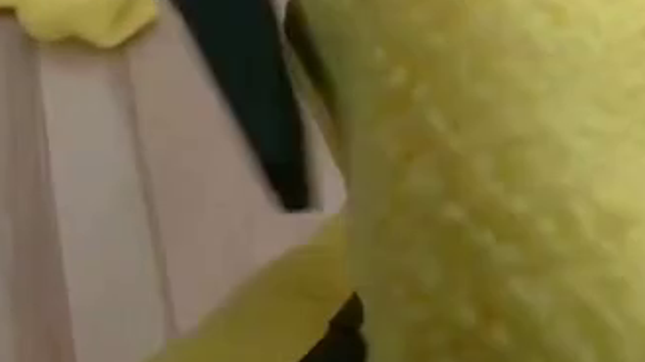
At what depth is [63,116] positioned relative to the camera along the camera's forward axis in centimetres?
35.7

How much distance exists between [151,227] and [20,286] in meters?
0.065

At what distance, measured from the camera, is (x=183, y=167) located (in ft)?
1.195

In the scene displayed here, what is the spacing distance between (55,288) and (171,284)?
5.3 centimetres

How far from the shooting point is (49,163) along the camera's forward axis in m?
0.344

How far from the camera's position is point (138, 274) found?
332mm

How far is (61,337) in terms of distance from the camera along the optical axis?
310 mm

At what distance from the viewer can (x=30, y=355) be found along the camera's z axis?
0.994 ft

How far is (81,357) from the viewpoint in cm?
30.8

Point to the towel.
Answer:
(545,335)

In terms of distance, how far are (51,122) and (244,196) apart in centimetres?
10.8

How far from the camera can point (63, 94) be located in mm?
362

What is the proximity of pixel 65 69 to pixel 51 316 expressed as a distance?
0.138 metres

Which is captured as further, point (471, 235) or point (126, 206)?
point (126, 206)

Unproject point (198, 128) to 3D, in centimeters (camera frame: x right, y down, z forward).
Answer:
(-7.0, -3.1, 37.8)

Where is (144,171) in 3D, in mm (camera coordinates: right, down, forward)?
(-95, -6, 357)
